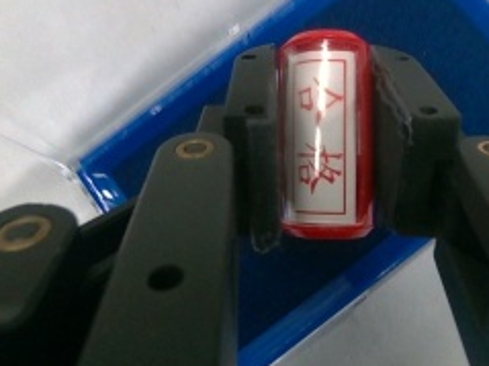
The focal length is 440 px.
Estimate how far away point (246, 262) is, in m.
0.13
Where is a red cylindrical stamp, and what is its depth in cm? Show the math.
Pixel: (324, 58)
Edges: (325, 31), (325, 238)
Apparent size = 238 - 31 = 207 px
Actual size ≈ 4.8 cm
Distance = focal length × actual size / apparent size = 440 × 4.8 / 207 = 10.2 cm
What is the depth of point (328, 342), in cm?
14.0
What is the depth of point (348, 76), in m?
0.10
